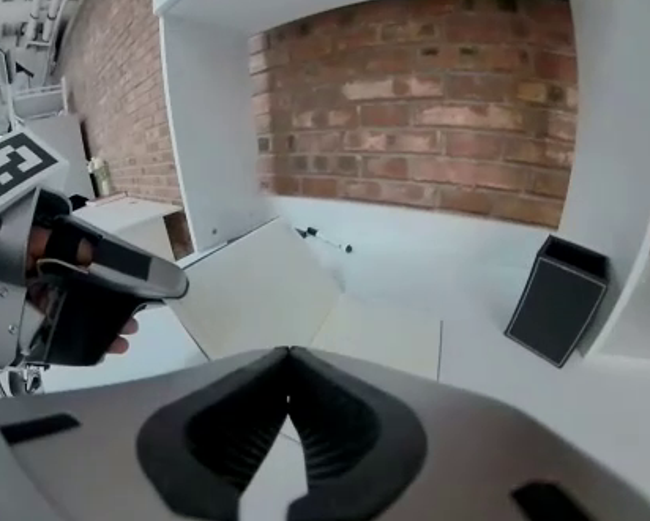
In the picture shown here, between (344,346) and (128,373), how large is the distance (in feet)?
0.86

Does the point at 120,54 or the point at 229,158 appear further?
the point at 120,54

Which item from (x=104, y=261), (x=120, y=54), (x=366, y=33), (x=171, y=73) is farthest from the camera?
(x=120, y=54)

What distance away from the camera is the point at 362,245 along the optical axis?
0.53 m

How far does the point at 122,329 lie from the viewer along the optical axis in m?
0.15

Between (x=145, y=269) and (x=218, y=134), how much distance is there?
0.45m

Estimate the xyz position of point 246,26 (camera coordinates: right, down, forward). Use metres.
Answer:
(-0.162, -0.537, 0.378)

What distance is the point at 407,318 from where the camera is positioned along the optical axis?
12.79 inches

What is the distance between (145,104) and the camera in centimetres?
81.0

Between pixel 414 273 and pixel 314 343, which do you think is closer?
pixel 314 343

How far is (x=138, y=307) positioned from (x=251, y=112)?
56.9cm

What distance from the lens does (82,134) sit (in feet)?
4.45

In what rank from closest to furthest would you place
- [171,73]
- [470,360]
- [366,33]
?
[470,360] < [171,73] < [366,33]

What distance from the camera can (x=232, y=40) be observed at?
40.5cm

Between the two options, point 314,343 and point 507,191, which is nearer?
point 314,343

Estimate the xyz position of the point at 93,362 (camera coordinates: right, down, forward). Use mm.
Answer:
(-176, 87, 131)

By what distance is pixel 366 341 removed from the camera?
0.29 metres

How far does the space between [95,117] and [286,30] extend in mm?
1847

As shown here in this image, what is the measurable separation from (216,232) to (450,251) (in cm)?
52.3

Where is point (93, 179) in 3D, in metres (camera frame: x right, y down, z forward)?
(-2.016, -0.677, 1.442)

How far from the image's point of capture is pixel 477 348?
0.899 ft

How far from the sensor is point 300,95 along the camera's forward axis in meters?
0.53

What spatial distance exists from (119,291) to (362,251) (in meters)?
0.43
